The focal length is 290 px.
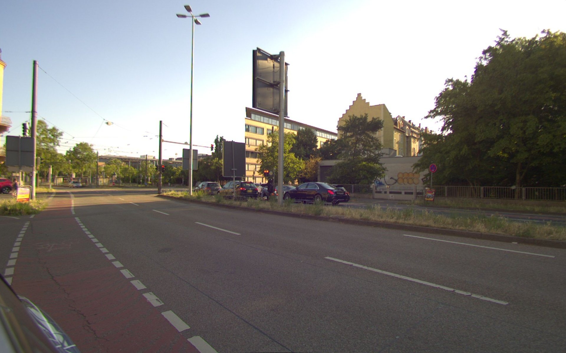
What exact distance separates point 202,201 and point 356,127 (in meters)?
19.4

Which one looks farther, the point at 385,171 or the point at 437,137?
the point at 385,171

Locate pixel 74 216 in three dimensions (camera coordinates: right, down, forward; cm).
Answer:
(-882, 174, 1271)

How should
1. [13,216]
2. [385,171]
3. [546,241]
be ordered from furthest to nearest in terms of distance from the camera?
[385,171], [13,216], [546,241]

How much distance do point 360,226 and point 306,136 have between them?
47778 millimetres

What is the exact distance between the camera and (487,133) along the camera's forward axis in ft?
61.8

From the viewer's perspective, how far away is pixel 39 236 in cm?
820

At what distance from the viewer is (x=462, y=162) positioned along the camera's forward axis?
22432 mm

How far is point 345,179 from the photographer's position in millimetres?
31061

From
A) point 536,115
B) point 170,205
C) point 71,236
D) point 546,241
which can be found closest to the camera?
point 546,241

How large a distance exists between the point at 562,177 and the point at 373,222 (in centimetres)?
1792

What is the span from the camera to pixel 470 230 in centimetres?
758

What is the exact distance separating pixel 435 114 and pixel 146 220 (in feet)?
75.1

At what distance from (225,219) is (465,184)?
77.8 ft

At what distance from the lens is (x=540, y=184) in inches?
965

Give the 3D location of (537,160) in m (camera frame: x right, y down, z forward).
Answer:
(18.70, -1.04, 21.25)

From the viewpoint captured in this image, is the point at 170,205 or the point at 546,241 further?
the point at 170,205

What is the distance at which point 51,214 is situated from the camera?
46.6 feet

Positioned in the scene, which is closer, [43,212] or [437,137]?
[43,212]

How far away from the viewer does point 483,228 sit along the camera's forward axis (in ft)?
25.5

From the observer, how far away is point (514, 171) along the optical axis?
941 inches

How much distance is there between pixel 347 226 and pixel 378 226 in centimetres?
99

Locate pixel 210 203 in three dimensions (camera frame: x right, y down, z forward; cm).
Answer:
(-415, 163, 1794)
